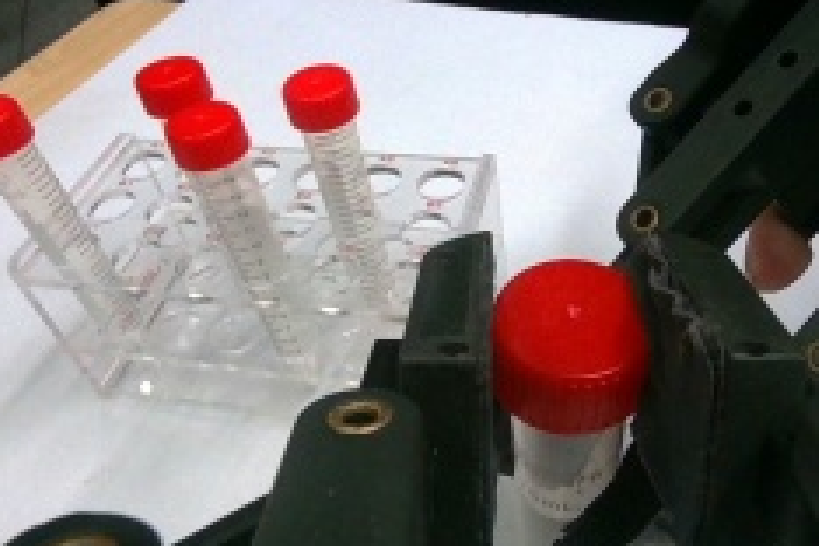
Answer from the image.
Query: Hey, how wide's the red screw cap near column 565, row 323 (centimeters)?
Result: Around 1.7 cm across.
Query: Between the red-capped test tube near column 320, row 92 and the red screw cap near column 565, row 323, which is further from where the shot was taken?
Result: the red-capped test tube
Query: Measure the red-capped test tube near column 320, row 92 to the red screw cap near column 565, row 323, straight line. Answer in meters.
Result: Best guess: 0.156 m.
